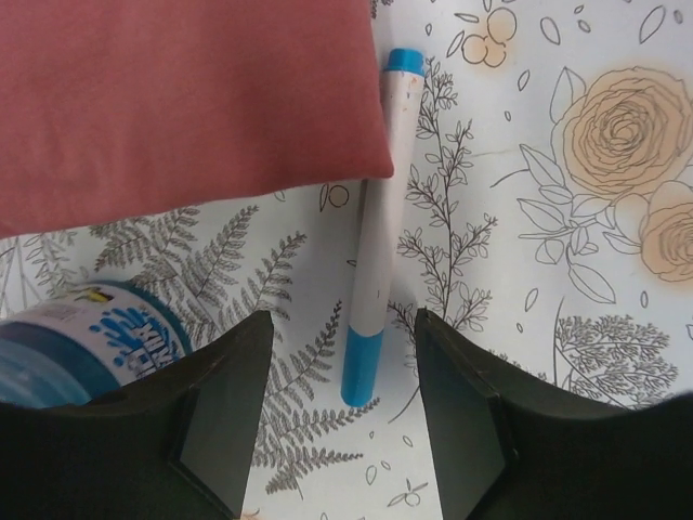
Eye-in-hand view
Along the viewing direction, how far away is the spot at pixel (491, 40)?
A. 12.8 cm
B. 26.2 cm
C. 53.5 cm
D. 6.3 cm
A
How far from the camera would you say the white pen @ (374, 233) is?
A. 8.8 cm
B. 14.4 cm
B
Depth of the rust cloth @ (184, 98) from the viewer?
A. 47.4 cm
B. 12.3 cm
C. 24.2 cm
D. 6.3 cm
B
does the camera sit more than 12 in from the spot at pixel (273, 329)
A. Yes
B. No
B
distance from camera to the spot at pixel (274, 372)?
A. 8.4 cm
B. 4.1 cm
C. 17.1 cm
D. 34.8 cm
C
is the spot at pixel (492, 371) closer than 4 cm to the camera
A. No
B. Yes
A
